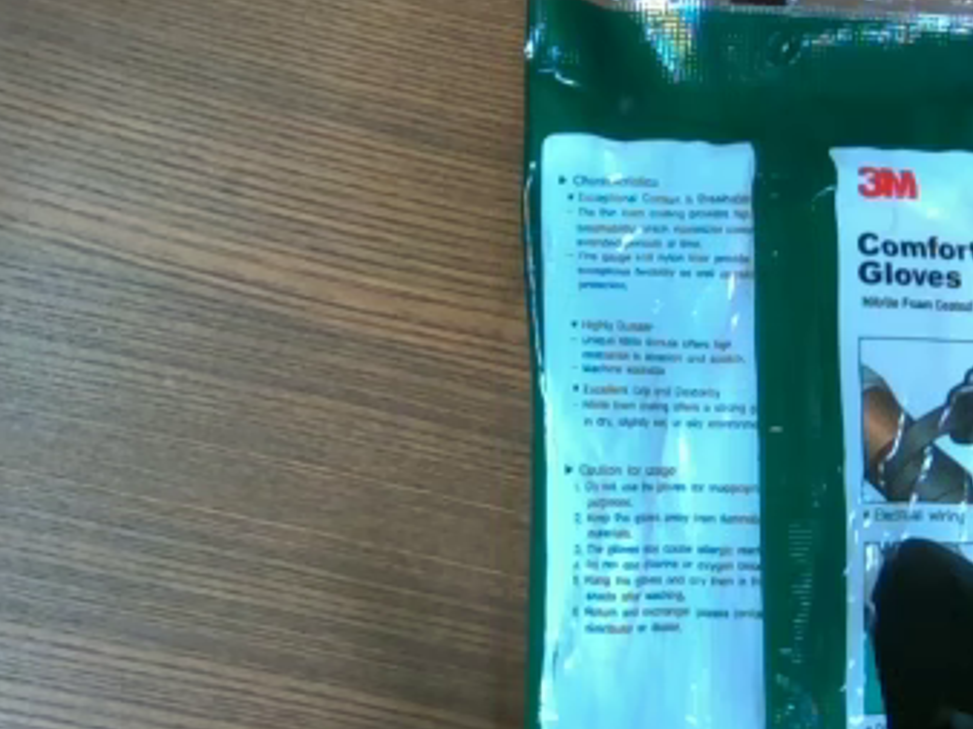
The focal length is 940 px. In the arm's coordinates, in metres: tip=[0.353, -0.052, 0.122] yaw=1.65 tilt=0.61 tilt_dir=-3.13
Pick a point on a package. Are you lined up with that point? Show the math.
Package: at (784, 139)
Spot straight below the gripper: (368, 487)
Error right in the image ~ 0.103 m
Error up in the image ~ 0.087 m
Image right, in the arm's axes = (cos(yaw), sin(yaw)) = (cos(1.65), sin(1.65)) = (-0.079, 0.997)
Image up, in the arm's axes = (-sin(yaw), cos(yaw)) = (-0.997, -0.079)
Move = error right * image right + error up * image up = 0.103 * (-0.079, 0.997) + 0.087 * (-0.997, -0.079) = (-0.095, 0.096) m
Goal = tip + move = (0.353, -0.052) + (-0.095, 0.096) = (0.258, 0.044) m
Length of the move = sqrt((-0.095)**2 + 0.096**2) = 0.135 m
Lined up (within 0.02 m)? 0.135 >= 0.02, so no
